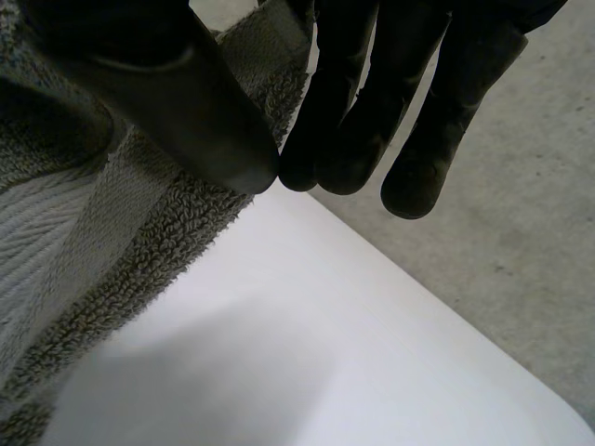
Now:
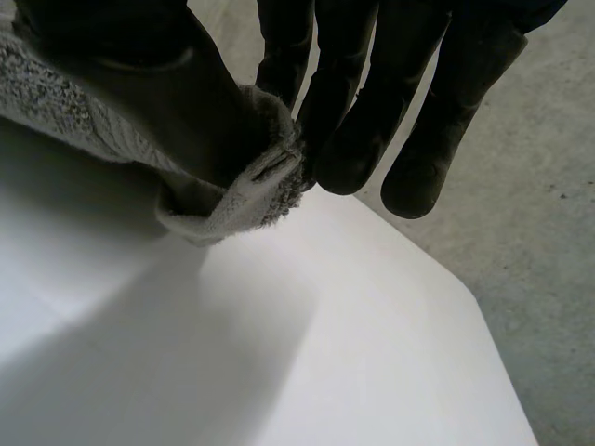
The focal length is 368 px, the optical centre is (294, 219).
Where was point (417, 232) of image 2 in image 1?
[516, 347]
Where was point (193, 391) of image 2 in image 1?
out of view
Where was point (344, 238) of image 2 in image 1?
[444, 361]
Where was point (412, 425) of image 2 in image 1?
out of view
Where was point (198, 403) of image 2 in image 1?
out of view
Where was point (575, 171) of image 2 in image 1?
out of view
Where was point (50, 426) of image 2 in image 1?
out of view
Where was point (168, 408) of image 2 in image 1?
out of view
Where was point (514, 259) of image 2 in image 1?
out of view
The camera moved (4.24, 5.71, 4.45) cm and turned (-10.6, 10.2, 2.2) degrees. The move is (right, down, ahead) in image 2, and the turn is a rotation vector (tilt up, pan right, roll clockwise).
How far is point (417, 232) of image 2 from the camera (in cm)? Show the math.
In image 1: (516, 347)
Lens distortion: small
With the camera's turn undone = (516, 347) rotated by (10.6, -10.2, -2.2) degrees = (430, 261)
Shift in y = 261 - 232 = 29 px
Pixels from centre = 261 - 219 = 42 px
Depth = (focal length * move down - pixels from centre * move ahead) / shift = (368 * 5.71 - 42 * 4.45) / 29 = (2101.28 - 186.9) / 29 = 1914.38 / 29 = 66.0 cm
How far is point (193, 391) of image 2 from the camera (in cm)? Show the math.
In image 1: out of view, so can't triangulate
Estimated depth ~ 16.4 cm
